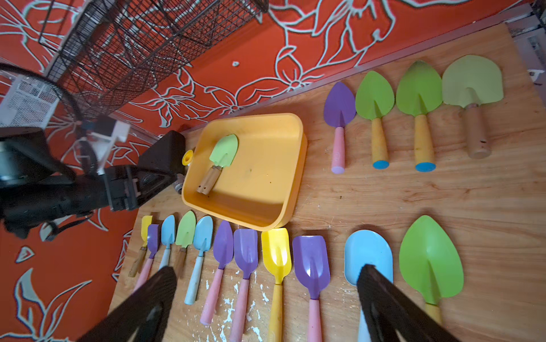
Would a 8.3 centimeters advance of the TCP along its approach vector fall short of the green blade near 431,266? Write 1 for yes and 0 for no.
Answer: 1
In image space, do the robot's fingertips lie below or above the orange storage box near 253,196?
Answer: In the camera image, the robot's fingertips are below the orange storage box near 253,196.
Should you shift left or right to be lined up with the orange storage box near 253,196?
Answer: My answer: left.
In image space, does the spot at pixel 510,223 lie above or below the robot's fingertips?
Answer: The spot at pixel 510,223 appears above the robot's fingertips in the image.
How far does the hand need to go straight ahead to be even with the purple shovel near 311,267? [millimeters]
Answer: Approximately 186 millimeters.
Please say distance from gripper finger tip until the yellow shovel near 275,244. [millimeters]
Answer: The fingertips are 338 millimeters from the yellow shovel near 275,244.
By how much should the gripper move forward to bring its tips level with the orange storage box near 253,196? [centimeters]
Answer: 35.7 centimeters from the fingertips.
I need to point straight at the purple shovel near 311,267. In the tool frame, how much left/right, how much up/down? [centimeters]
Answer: Aligning the claw with the purple shovel near 311,267 in the gripper's own frame takes 8.3 centimeters right and 23.6 centimeters down.
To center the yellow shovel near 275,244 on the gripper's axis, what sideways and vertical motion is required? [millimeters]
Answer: To center the yellow shovel near 275,244 on the tool axis, the gripper moves 16 millimeters right and 237 millimeters down.
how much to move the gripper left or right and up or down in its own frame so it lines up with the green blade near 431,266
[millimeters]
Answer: In the gripper's own frame, pointing the fingers straight at the green blade near 431,266 calls for a shift of 240 millimeters right and 160 millimeters down.
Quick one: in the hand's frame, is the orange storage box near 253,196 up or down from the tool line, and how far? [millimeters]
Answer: For the arm to point straight at the orange storage box near 253,196, its up/down shift in the gripper's own frame is 202 millimeters down.
